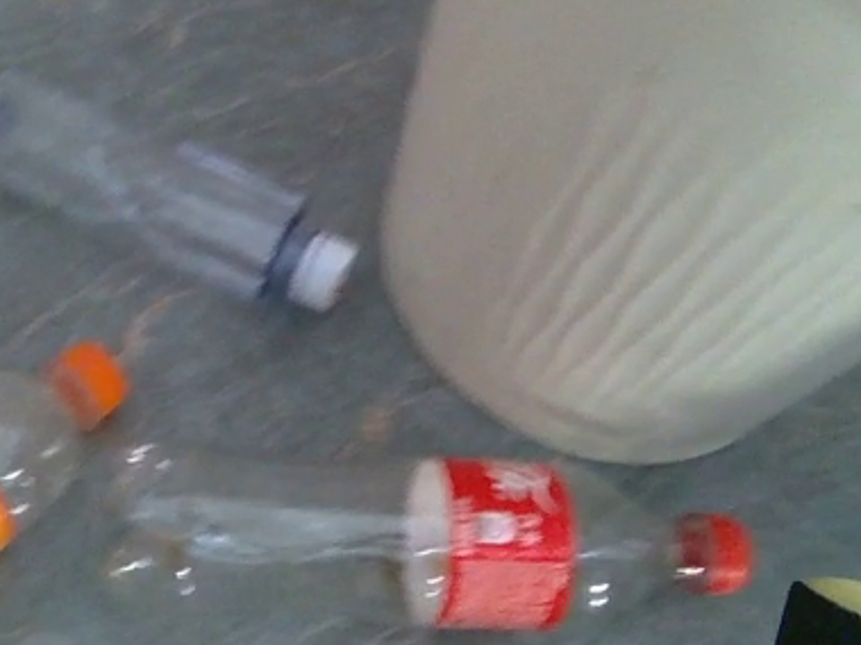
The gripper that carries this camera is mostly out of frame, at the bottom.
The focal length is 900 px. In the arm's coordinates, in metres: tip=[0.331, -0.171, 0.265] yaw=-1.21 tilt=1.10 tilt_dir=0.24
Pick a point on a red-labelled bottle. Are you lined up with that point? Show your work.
Red-labelled bottle: pixel (496, 541)
Spot straight below the gripper: below the image
Gap right in the image: about 0.097 m
Gap up in the image: about 0.087 m
Image right, in the arm's axes = (cos(yaw), sin(yaw)) = (cos(-1.21), sin(-1.21)) = (0.353, -0.936)
Image up, in the arm's axes = (-sin(yaw), cos(yaw)) = (0.936, 0.353)
Move = gap right * image right + gap up * image up = 0.097 * (0.353, -0.936) + 0.087 * (0.936, 0.353) = (0.116, -0.060) m
New position = tip + move = (0.331, -0.171) + (0.116, -0.060) = (0.447, -0.231) m
Distance to move = sqrt(0.116^2 + (-0.060)^2) = 0.131 m
Lined up (within 0.02 m)? 0.131 >= 0.02, so no
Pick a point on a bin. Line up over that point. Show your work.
Bin: pixel (698, 205)
Spot straight below the gripper: below the image
Gap right in the image: about 0.124 m
Gap up in the image: about 0.147 m
Image right, in the arm's axes = (cos(yaw), sin(yaw)) = (cos(-1.21), sin(-1.21)) = (0.353, -0.936)
Image up, in the arm's axes = (-sin(yaw), cos(yaw)) = (0.936, 0.353)
Move = gap right * image right + gap up * image up = 0.124 * (0.353, -0.936) + 0.147 * (0.936, 0.353) = (0.181, -0.064) m
New position = tip + move = (0.331, -0.171) + (0.181, -0.064) = (0.512, -0.235) m
Distance to move = sqrt(0.181^2 + (-0.064)^2) = 0.192 m
Lined up to begin with (within 0.02 m)? 0.192 >= 0.02, so no
